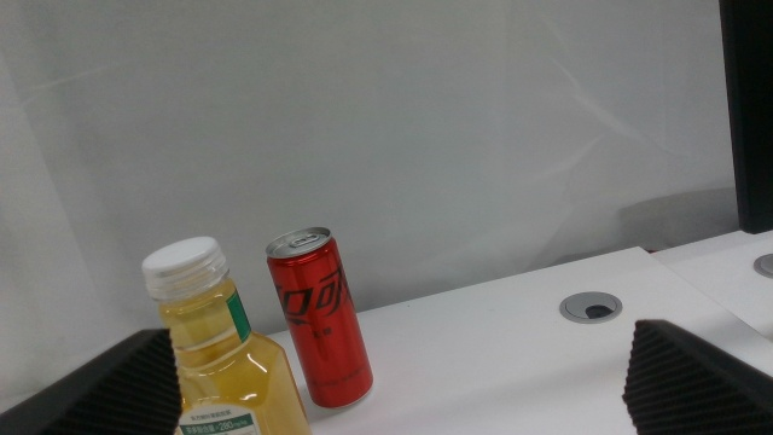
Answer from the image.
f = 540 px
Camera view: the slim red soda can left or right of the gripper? left
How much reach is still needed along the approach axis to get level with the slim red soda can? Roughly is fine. 276 millimeters
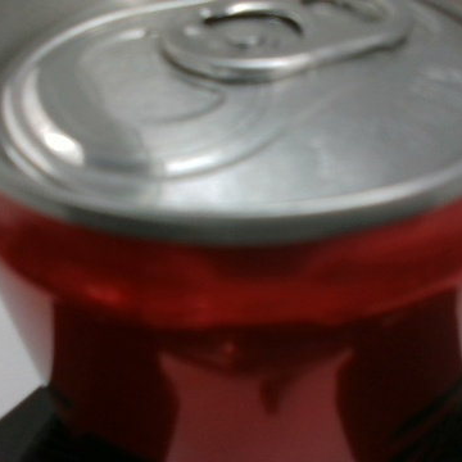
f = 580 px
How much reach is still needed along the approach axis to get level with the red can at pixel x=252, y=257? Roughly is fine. 112 millimeters
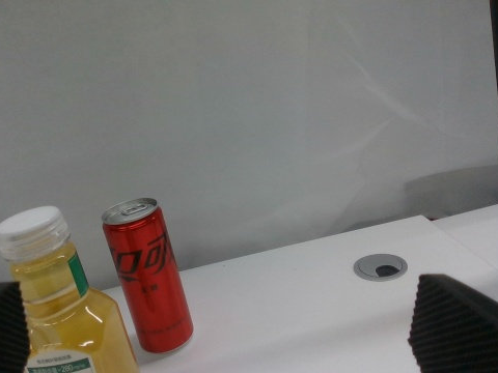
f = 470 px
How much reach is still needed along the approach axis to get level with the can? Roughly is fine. 276 millimeters
